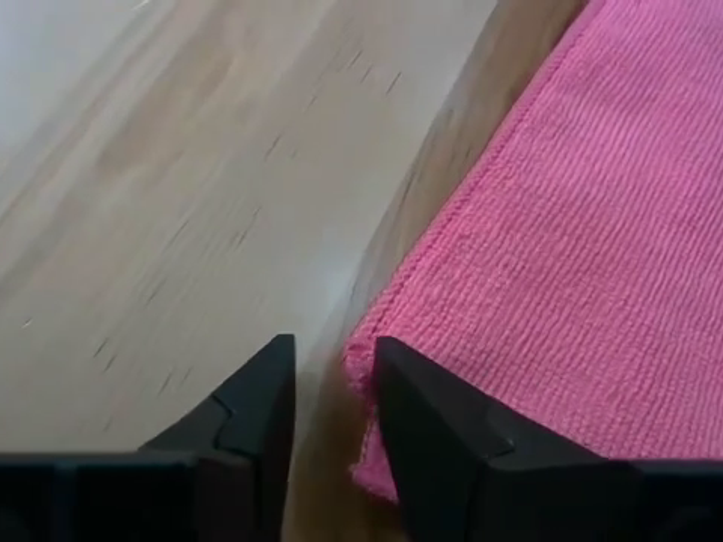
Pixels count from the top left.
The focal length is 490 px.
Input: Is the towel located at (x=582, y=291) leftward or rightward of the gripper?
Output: For the towel located at (x=582, y=291), it's right.
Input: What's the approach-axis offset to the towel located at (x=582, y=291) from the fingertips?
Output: Around 1.6 cm to go.
